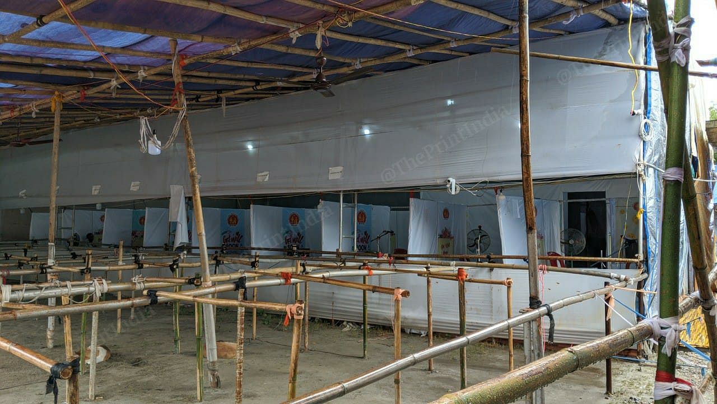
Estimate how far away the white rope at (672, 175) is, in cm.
171.6
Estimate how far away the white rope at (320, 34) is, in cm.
609.0
